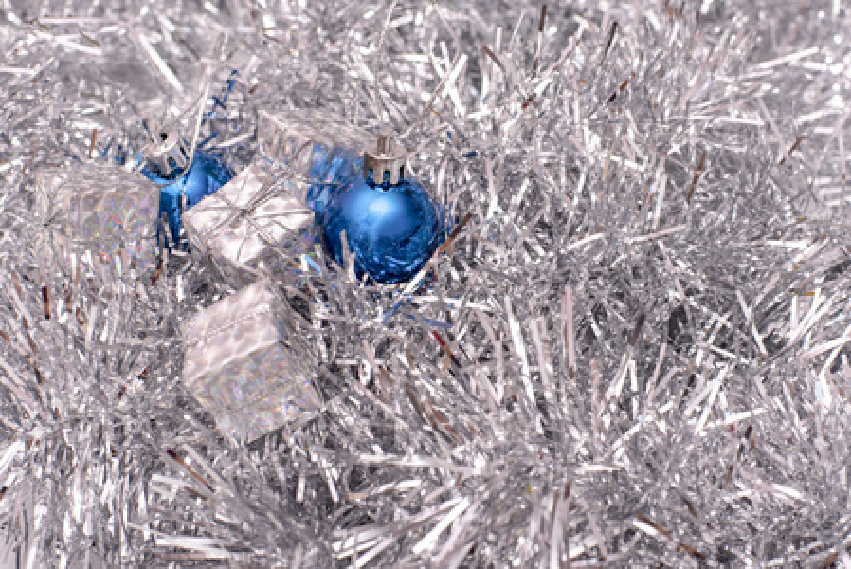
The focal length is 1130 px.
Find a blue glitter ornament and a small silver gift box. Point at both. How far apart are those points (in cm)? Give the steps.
Blue glitter ornament: pixel (383, 219), depth ≈ 28.0 cm
Small silver gift box: pixel (249, 365), depth ≈ 25.8 cm
Offset in the image plane ≈ 4.6 cm
Depth offset = 28.0 - 25.8 = 2.2 cm
Total distance = √(offset in the image plane² + depth offset²) = √(4.6² + 2.2²) = 5.1 cm
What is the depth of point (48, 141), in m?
0.33
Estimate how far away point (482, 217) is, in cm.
29.8
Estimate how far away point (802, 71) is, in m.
0.36
